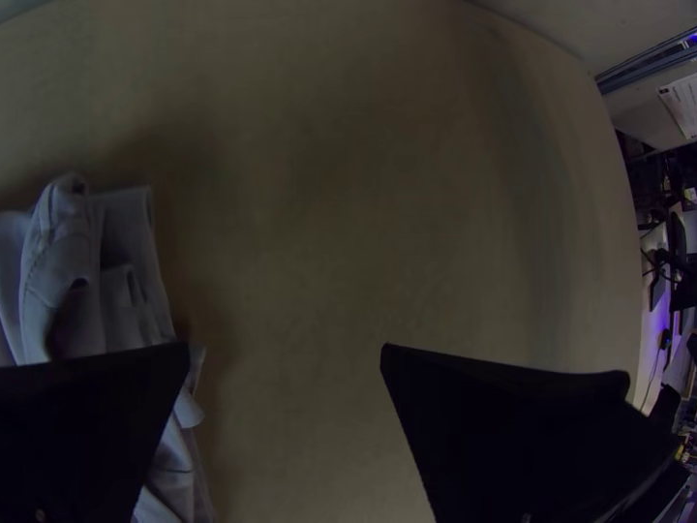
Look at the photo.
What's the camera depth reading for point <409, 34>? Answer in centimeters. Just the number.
23.5
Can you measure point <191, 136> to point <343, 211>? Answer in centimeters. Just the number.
9.9
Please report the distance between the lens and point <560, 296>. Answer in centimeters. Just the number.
28.3
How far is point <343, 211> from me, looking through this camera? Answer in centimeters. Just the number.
19.6
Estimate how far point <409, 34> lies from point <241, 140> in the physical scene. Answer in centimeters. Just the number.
18.1
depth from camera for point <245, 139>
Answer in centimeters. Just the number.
17.7
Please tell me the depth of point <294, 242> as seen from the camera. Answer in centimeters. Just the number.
18.4
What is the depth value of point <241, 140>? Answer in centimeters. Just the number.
17.6
